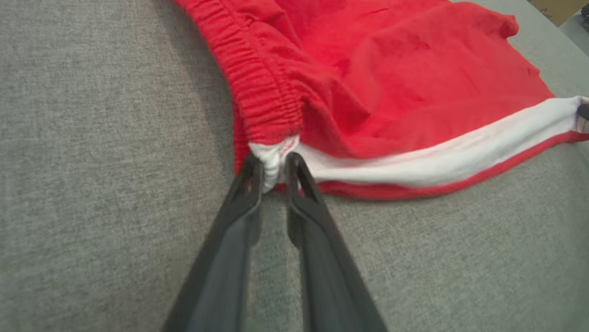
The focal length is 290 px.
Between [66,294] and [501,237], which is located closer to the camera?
[66,294]

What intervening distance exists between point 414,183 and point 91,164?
0.137 m

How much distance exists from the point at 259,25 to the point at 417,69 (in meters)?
0.114

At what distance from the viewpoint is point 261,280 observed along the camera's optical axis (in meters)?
0.101

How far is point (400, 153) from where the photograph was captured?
0.144 m

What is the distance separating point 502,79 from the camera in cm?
22.3

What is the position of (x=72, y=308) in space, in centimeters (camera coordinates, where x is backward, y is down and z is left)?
(-7.6, 4.1, 6.3)

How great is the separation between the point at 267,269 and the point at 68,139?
8.4cm

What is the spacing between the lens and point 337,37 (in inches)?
6.68

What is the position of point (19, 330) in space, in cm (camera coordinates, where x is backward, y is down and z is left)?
(-6.9, 4.5, 7.4)

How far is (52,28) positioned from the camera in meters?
0.104

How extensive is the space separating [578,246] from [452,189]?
11.7 centimetres

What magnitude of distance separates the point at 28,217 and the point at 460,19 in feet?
0.961

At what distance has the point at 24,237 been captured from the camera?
76 millimetres

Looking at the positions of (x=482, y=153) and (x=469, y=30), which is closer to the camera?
(x=482, y=153)

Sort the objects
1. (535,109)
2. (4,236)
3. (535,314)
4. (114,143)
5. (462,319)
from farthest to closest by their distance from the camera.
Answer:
(535,109)
(535,314)
(462,319)
(114,143)
(4,236)

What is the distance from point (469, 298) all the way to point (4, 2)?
0.245 m

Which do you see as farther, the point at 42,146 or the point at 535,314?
the point at 535,314

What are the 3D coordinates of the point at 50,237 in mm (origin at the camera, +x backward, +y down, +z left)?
(-78, 22, 73)

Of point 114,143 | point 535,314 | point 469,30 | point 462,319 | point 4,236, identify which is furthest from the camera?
point 469,30

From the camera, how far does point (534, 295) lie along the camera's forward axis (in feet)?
0.531

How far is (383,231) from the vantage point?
5.10 inches

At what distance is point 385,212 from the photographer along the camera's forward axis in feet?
0.438
